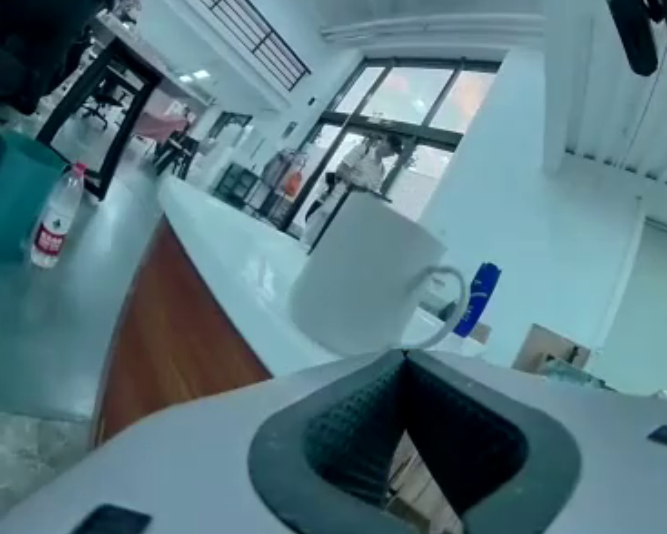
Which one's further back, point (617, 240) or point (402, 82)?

I think point (402, 82).

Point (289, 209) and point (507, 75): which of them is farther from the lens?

Looks like point (289, 209).

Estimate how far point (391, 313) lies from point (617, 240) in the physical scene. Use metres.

My estimate is 3.88m.

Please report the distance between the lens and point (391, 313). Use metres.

Maybe 0.19m.

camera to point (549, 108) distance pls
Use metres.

1.92m.

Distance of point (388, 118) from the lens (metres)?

Its depth is about 4.89m.

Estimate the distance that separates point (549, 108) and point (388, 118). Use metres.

They're about 3.47m apart.

